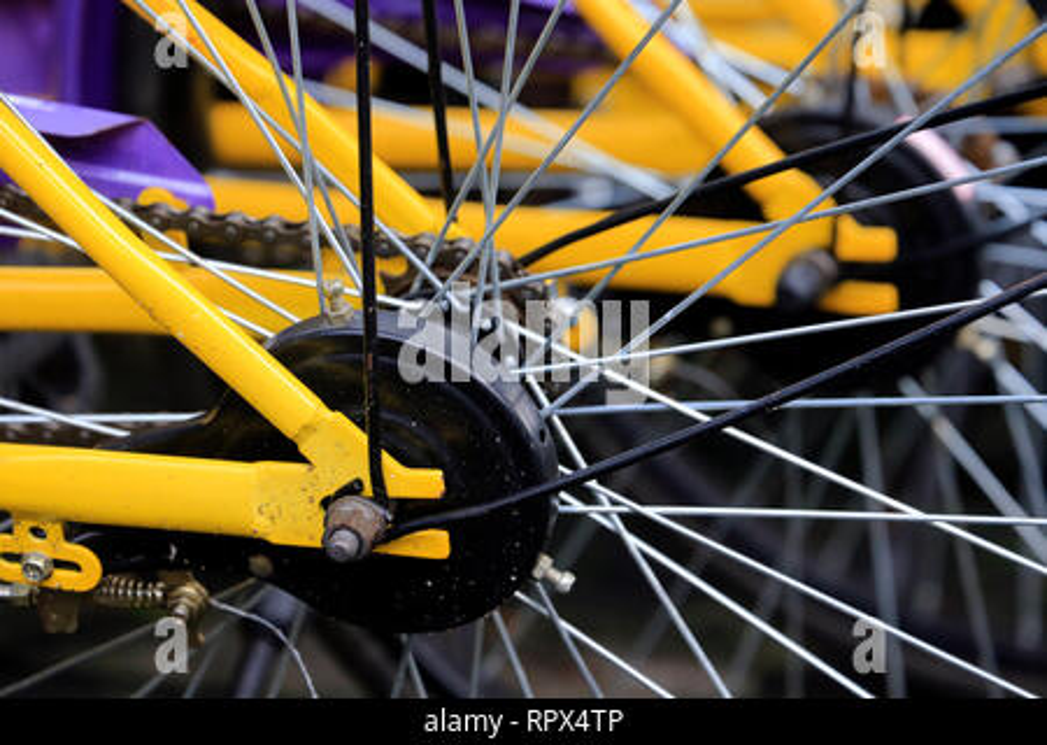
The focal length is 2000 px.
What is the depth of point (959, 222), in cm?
86.6
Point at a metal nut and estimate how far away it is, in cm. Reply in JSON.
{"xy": [352, 527], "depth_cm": 64.2}
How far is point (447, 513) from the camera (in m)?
0.661
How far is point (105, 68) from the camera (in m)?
0.949
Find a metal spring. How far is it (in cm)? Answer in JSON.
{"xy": [129, 592], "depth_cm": 69.8}
